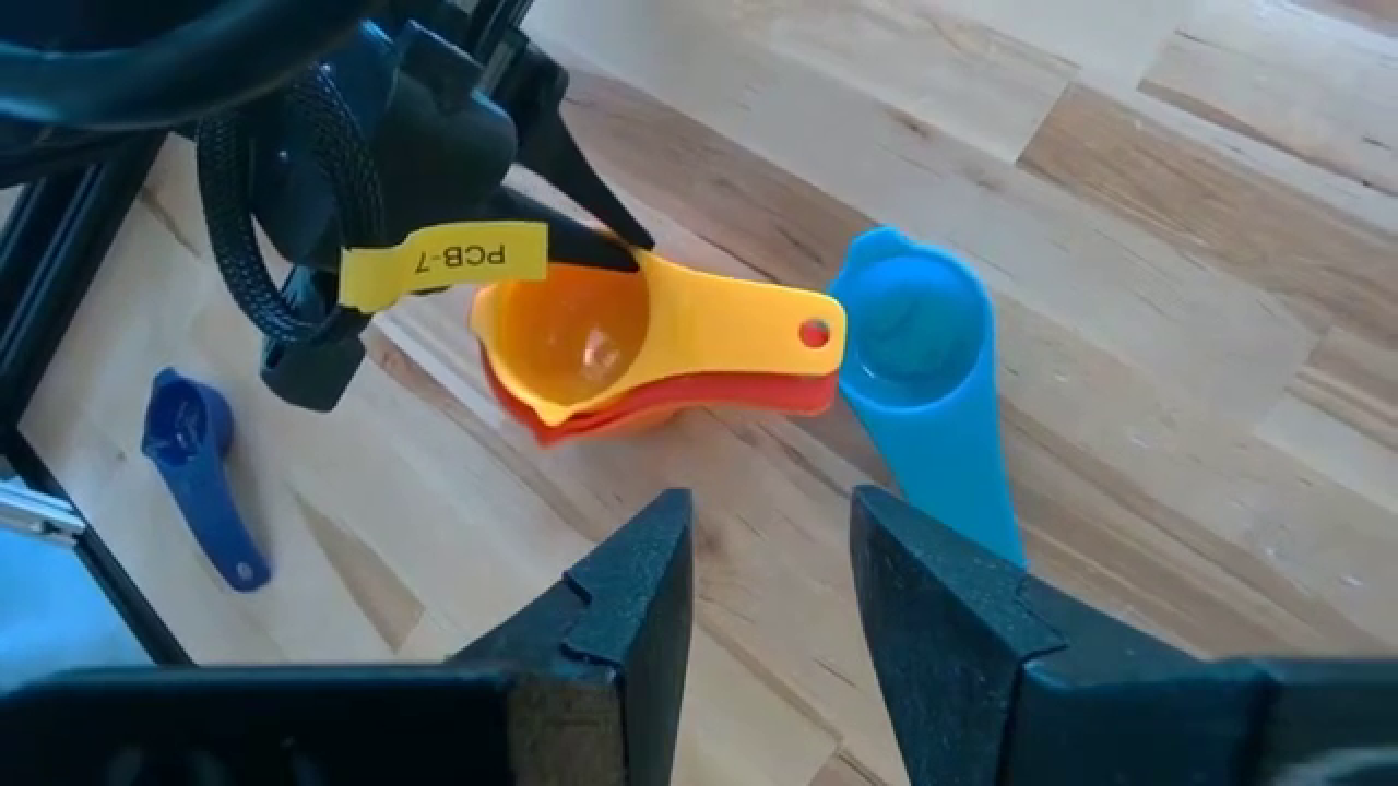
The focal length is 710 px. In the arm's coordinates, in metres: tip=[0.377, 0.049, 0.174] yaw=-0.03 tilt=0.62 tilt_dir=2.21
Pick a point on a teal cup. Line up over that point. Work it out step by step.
Teal cup: pixel (914, 328)
Where the gripper would land: (931, 493)
Offset right in the picture ~ -0.001 m
Offset up in the picture ~ 0.061 m
Picture right, in the arm's axes = (cos(yaw), sin(yaw)) = (cos(-0.03), sin(-0.03)) = (1.000, -0.030)
Picture up, in the arm's axes = (-sin(yaw), cos(yaw)) = (0.030, 1.000)
Move = offset right * picture right + offset up * picture up = -0.001 * (1.000, -0.030) + 0.061 * (0.030, 1.000) = (0.001, 0.061) m
Goal = tip + move = (0.377, 0.049) + (0.001, 0.061) = (0.378, 0.110) m
Length of the move = sqrt(0.001**2 + 0.061**2) = 0.061 m
Lined up before moving (within 0.02 m)? 0.061 >= 0.02, so no
